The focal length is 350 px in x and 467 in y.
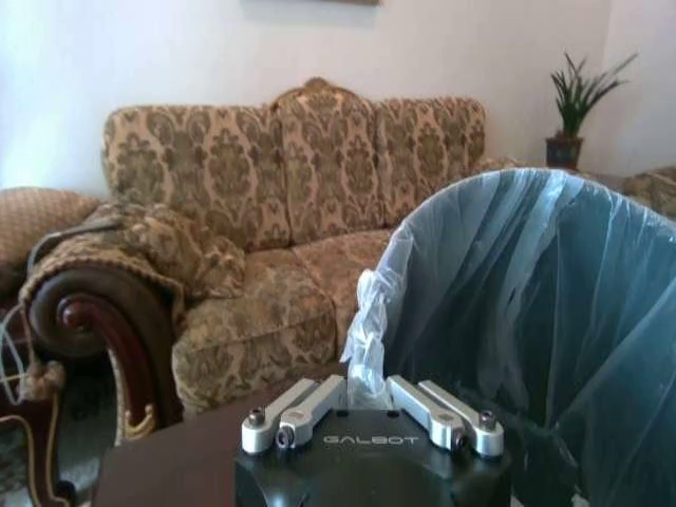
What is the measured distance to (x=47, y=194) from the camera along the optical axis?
135.5 cm

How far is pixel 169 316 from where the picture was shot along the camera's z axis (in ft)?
3.552

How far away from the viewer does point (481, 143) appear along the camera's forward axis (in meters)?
2.108

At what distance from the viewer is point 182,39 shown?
1.665m

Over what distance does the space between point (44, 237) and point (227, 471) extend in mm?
961

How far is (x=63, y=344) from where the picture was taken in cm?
94.1

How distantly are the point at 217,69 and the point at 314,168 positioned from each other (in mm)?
636

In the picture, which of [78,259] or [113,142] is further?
[113,142]

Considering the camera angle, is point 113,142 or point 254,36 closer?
point 113,142

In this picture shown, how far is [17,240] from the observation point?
1.147m

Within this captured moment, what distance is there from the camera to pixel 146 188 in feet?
4.721

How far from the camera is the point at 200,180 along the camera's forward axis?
1516mm

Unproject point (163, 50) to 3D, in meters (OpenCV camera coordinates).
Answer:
(-0.871, -0.755, 1.645)

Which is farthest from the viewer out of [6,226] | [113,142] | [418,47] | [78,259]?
[418,47]

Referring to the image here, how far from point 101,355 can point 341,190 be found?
1.158 m

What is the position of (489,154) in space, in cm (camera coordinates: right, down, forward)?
(110.1, -58.3, 256.8)

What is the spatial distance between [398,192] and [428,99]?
47.7cm

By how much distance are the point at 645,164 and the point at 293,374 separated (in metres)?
3.049

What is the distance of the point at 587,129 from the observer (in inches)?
120.40

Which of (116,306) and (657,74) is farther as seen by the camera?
(657,74)

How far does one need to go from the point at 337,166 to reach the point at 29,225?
1.254 metres

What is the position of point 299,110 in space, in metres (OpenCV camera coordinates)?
(-0.219, -0.555, 1.715)

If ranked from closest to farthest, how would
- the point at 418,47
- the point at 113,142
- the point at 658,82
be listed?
1. the point at 113,142
2. the point at 418,47
3. the point at 658,82
